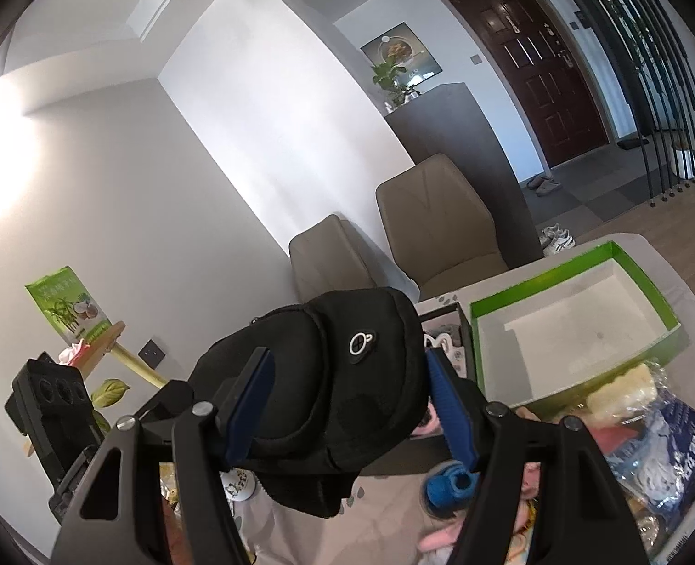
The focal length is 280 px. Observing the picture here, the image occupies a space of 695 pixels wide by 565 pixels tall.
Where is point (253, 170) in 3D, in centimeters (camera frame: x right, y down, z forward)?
(-50.7, -60.2, 137.3)

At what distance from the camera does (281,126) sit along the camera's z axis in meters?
1.200

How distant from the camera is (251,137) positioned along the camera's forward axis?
1265 mm

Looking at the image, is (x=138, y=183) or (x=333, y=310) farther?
(x=138, y=183)

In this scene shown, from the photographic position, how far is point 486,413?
0.237 ft

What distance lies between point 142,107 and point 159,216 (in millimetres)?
738

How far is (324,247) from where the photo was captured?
4.644 feet

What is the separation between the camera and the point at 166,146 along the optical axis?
112.2 centimetres

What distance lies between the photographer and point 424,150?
110.0 cm

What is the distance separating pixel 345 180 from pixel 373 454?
1308 millimetres

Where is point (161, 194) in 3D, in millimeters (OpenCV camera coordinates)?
(-864, -406, 1050)

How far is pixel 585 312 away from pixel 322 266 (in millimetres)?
1248

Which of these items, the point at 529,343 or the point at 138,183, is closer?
the point at 529,343

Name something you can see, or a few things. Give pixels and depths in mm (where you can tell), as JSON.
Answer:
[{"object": "dark cabinet", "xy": [467, 132], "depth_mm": 995}, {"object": "blue-and-white bag", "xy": [674, 458]}, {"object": "open green box", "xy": [559, 284], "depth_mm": 352}]

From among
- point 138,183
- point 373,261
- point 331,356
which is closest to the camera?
point 331,356

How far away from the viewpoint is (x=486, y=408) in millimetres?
74

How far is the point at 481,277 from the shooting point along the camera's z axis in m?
1.038

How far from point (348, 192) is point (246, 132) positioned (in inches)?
25.27
